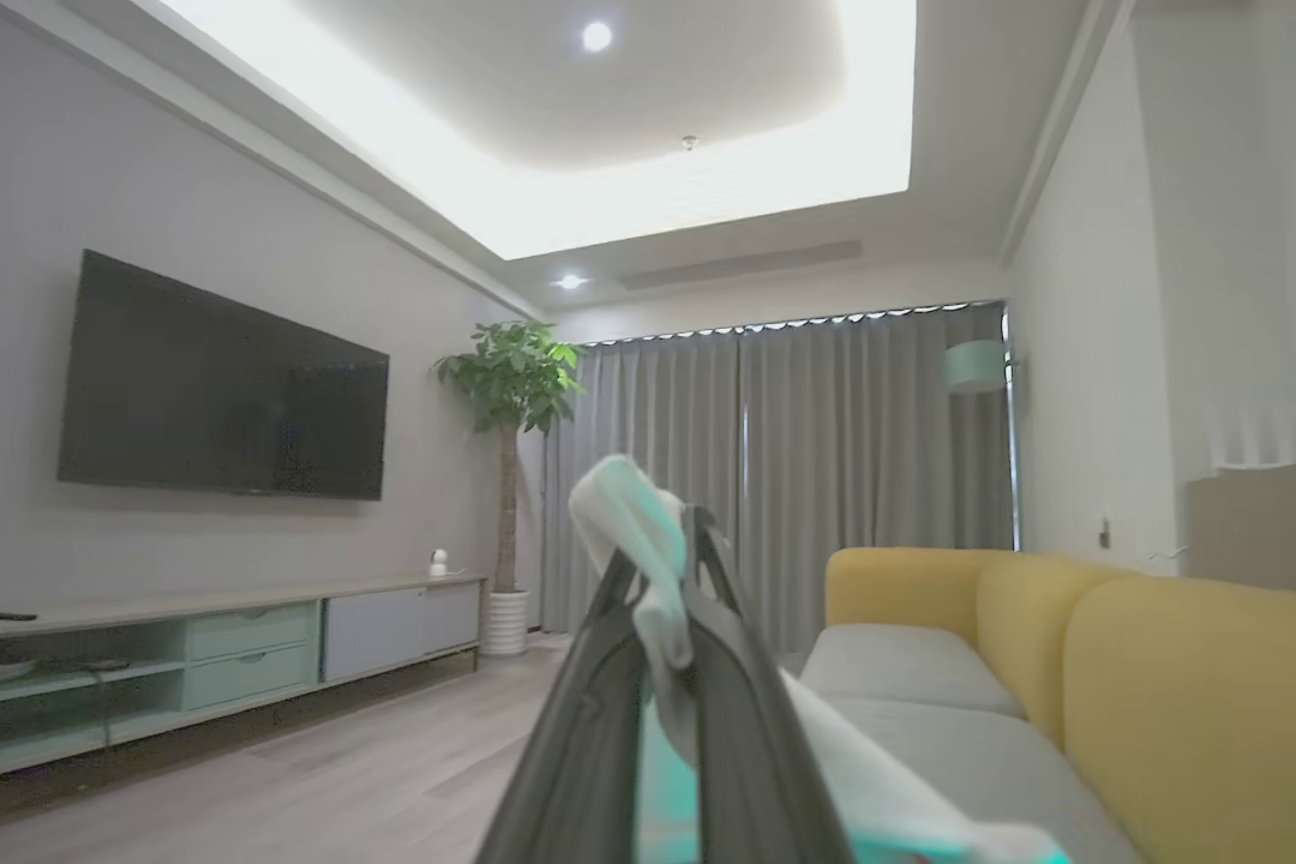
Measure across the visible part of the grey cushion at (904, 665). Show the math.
Physical size ≈ 51.8 cm
Edges: (810, 656), (992, 674)
Size in the image = √((992 − 810)² + (674 − 656)²) = 183 px
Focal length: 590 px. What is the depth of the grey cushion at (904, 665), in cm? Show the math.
Depth = focal length × physical size ÷ size in the image = 590 × 51.8 ÷ 183 = 167.0 cm
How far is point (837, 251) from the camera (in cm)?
337.8
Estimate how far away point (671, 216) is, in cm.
307.2
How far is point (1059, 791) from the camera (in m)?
0.903
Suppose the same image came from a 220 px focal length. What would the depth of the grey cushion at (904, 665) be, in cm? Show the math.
Depth = focal length × physical size ÷ size in the image = 220 × 51.8 ÷ 183 = 62.3 cm
